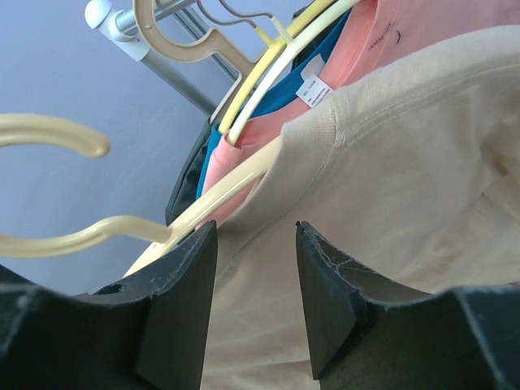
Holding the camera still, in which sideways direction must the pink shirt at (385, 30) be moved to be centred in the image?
Left.
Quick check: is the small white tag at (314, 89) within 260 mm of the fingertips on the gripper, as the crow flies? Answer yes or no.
Yes.
